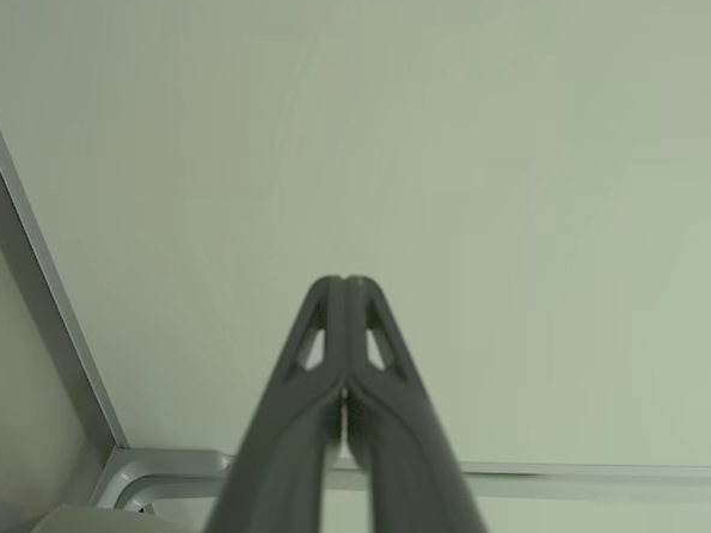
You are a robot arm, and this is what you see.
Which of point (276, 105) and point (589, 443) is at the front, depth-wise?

Point (276, 105)

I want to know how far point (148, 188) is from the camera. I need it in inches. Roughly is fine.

25 inches

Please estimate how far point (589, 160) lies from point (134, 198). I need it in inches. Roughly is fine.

19 inches

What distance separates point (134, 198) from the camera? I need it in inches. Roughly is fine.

25 inches

